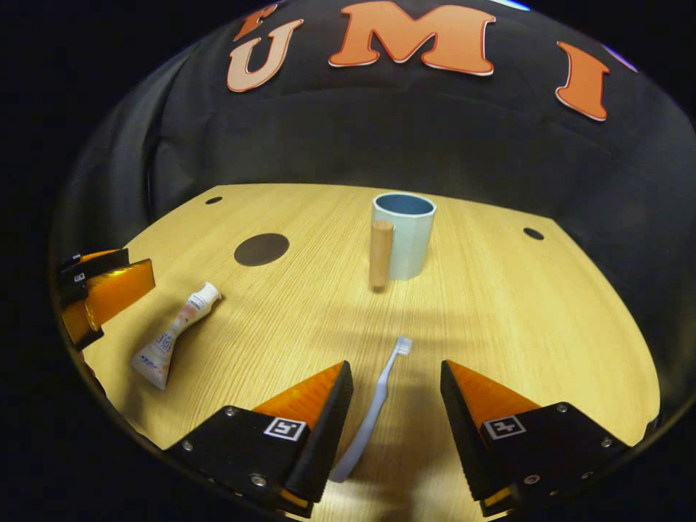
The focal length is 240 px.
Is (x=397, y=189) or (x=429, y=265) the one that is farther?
(x=397, y=189)

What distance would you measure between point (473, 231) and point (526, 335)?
250mm

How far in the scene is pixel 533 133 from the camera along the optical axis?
0.292 meters

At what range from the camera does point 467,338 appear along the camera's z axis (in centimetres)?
19.5

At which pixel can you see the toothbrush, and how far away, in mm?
(370, 415), 139 mm

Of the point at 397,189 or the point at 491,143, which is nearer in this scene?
the point at 491,143

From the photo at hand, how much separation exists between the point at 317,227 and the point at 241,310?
212mm

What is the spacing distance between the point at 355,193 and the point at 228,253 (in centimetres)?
32.8

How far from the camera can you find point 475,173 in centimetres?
43.5

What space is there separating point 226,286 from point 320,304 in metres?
0.134

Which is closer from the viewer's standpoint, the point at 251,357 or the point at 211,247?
the point at 251,357

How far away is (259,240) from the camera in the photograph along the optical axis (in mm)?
362

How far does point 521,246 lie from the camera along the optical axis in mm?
331

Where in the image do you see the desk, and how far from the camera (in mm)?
[529, 312], 211 mm

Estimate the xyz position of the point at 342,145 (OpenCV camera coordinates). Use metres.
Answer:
(-0.026, -0.314, 0.494)

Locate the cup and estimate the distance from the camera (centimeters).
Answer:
[406,235], 23.7 centimeters

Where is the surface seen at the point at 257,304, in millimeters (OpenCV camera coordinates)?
(-106, 55, 247)

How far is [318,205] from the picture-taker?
1.556 ft

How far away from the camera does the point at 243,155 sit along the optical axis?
59.7cm

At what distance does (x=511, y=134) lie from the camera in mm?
324
